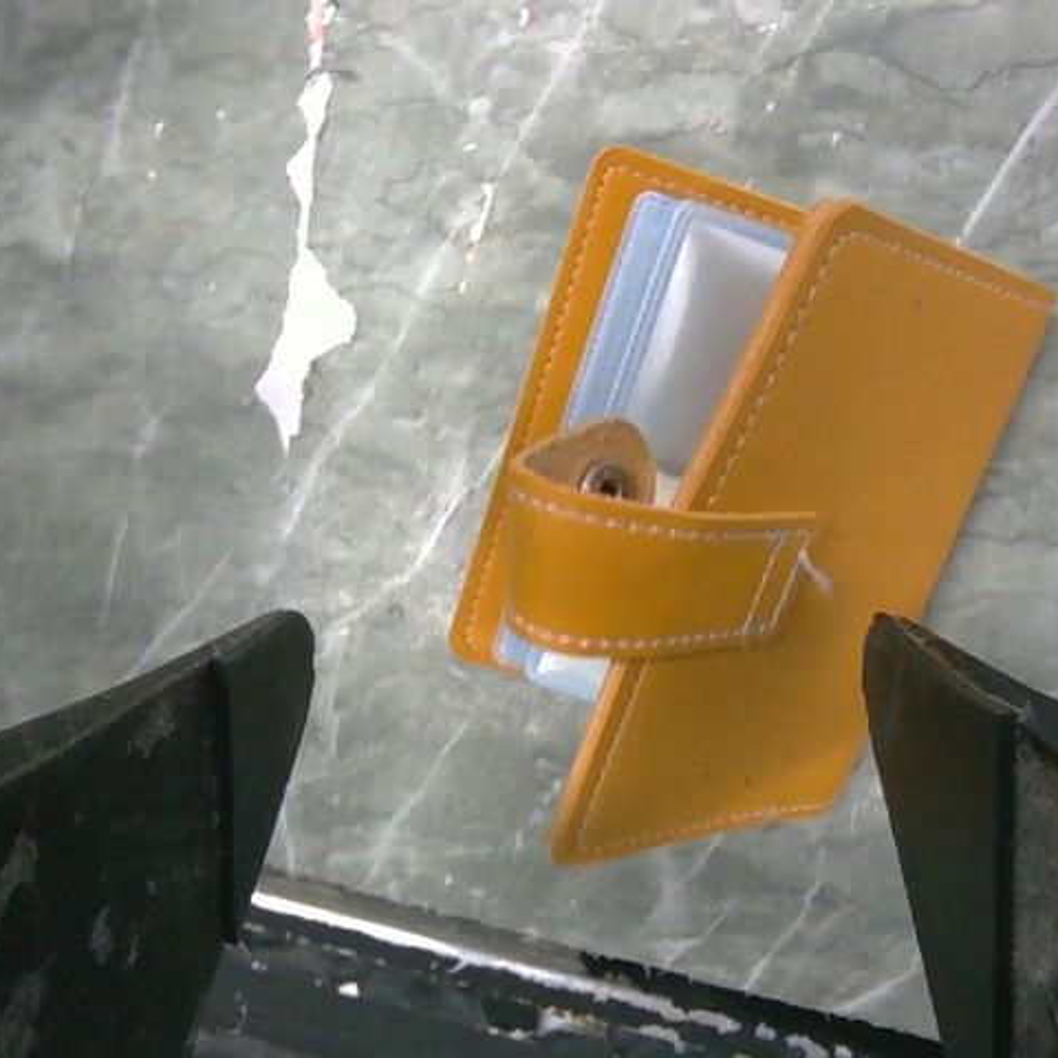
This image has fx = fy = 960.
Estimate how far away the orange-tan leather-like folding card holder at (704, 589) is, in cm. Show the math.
Physical size ~ 10.6 cm
Opposite edges: (616, 856), (834, 202)
Apparent size = sqrt((834 - 616)**2 + (856 - 202)**2) = 689 px
Depth = focal length * physical size / apparent size = 960 * 10.6 / 689 = 14.8 cm
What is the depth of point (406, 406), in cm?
19.4
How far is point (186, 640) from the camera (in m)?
0.216
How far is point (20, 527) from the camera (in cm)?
21.6
